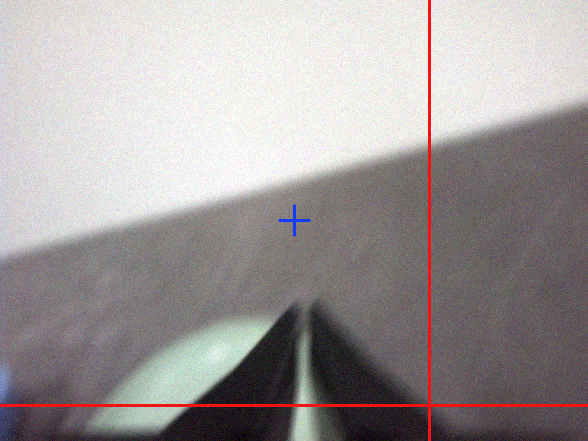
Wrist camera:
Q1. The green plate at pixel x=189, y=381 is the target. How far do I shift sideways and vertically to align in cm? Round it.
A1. Left by 10 cm, down by 20 cm

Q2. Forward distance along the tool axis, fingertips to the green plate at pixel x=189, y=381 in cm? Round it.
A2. 19 cm

